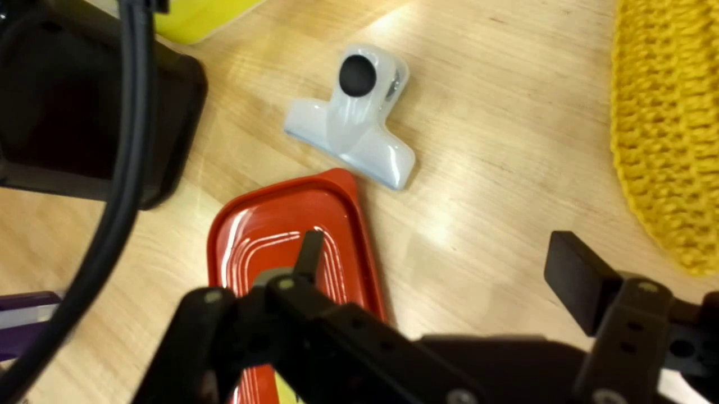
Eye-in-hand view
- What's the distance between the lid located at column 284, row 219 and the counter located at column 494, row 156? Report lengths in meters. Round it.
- Roughly 0.14 meters in a straight line.
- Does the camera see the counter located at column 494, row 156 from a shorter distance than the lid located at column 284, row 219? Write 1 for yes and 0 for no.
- 1
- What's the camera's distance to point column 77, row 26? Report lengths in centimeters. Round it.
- Maybe 22 centimeters.
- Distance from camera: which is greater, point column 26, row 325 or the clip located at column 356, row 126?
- Point column 26, row 325.
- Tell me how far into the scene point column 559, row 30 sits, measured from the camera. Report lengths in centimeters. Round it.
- 23 centimeters or so.
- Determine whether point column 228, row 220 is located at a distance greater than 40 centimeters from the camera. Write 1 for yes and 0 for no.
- 0
